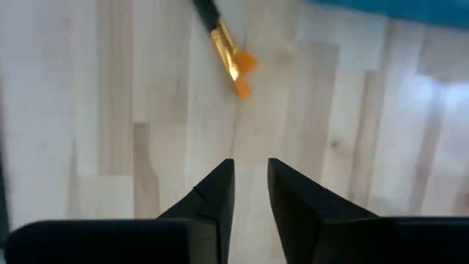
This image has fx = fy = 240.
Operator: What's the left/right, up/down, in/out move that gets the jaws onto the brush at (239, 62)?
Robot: 0.00 m to the left; 0.04 m up; 0.11 m forward
